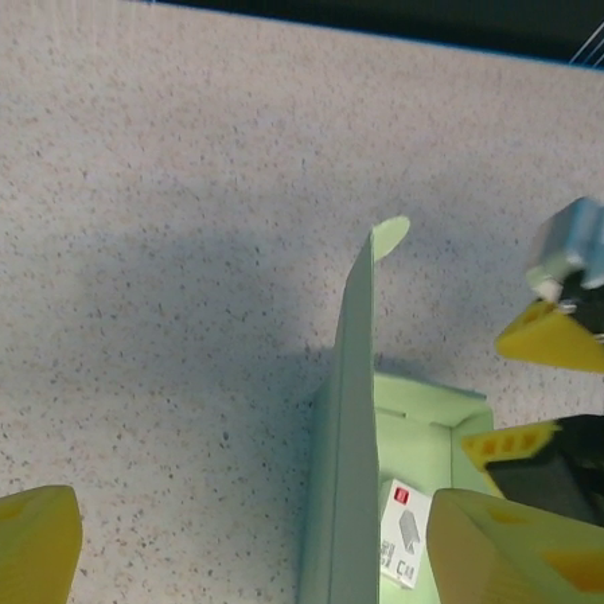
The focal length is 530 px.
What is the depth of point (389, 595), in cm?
30.8
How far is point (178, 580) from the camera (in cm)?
28.6
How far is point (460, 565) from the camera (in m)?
0.080
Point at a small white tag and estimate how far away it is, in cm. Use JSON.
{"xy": [405, 510], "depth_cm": 31.7}
